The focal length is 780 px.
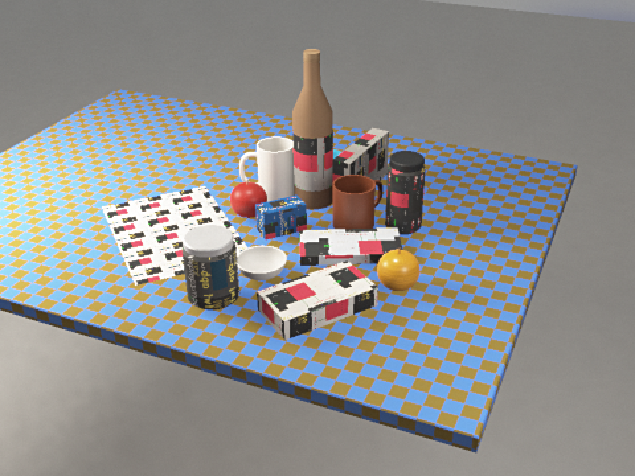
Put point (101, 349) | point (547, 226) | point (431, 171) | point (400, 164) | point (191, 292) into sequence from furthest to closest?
point (101, 349)
point (431, 171)
point (547, 226)
point (400, 164)
point (191, 292)

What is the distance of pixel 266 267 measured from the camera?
1341mm

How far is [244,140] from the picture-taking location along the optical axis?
1804 millimetres

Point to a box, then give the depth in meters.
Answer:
[364,156], 1.521 meters

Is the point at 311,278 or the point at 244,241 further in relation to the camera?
the point at 244,241

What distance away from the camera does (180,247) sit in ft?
4.615

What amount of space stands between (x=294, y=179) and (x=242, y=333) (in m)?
0.428

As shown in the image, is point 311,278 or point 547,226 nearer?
point 311,278

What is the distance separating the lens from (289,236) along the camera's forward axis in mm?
1438

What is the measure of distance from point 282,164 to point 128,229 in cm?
31.3

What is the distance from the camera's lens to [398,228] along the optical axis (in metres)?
1.426

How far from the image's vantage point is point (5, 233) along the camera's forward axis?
4.782ft

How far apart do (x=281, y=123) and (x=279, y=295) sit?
768mm

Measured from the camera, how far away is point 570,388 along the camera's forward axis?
7.128ft

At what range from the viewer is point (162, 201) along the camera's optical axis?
5.106 feet

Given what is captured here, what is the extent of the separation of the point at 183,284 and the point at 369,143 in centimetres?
48.6

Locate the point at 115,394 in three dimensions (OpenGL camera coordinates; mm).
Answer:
(-562, -437, -2173)

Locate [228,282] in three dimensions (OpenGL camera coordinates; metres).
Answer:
(-0.140, -0.070, -1.225)
